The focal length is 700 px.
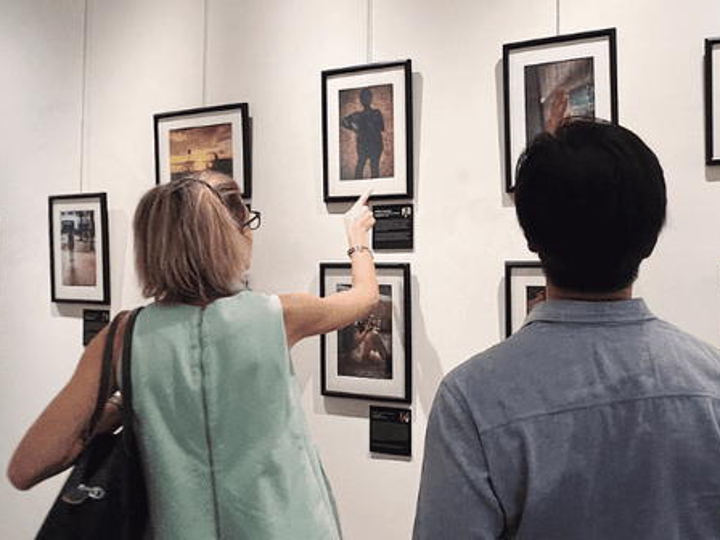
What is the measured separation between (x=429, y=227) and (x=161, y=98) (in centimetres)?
127

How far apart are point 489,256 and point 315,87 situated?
871 mm

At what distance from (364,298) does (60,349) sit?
1.75 m

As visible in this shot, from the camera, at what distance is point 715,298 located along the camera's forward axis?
178 centimetres

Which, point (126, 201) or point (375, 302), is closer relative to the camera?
point (375, 302)

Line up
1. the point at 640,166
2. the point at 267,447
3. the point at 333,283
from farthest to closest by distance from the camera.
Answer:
1. the point at 333,283
2. the point at 267,447
3. the point at 640,166

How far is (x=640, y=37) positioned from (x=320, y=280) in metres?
1.26

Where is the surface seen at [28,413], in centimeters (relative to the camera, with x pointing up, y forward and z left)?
(-63, 327, 145)

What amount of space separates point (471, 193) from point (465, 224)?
97 mm

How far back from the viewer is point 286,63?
2505 mm

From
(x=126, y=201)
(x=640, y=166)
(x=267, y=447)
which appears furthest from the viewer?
(x=126, y=201)

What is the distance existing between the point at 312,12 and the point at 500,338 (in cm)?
130

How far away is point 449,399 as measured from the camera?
0.94 metres

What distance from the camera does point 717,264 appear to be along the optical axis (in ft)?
5.82

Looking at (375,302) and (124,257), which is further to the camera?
(124,257)

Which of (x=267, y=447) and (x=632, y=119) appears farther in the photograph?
(x=632, y=119)

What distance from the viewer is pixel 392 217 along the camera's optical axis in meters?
2.28

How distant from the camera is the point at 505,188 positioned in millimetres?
2062

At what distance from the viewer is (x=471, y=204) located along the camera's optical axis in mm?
2136

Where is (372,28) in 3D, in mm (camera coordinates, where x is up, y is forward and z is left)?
(807, 2336, -44)

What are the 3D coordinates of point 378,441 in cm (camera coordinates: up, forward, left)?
(-57, 233, -7)

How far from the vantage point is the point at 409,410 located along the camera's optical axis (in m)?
2.27

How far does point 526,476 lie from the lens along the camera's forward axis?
2.95 feet
